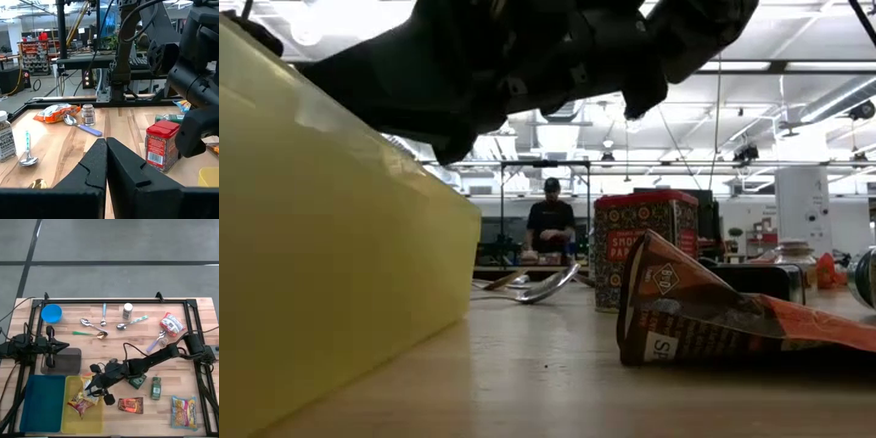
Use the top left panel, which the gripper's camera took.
Query: How much farther forward along the approach axis is the red tin located at (161, 143) than the fingertips?
Result: Approximately 8.6 inches
Query: Figure out whether the red tin located at (161, 143) lies left or right of the hand.
Result: Right
